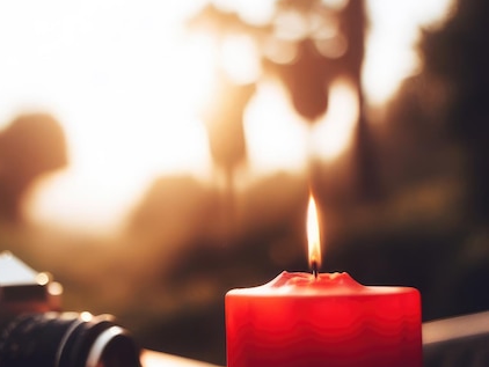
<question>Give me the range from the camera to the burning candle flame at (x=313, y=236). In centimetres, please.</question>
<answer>48.0</answer>
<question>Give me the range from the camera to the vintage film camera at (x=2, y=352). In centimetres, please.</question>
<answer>63.8</answer>
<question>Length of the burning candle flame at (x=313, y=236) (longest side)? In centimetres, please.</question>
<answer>3.2</answer>
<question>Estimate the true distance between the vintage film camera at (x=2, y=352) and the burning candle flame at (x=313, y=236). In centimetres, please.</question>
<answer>22.0</answer>
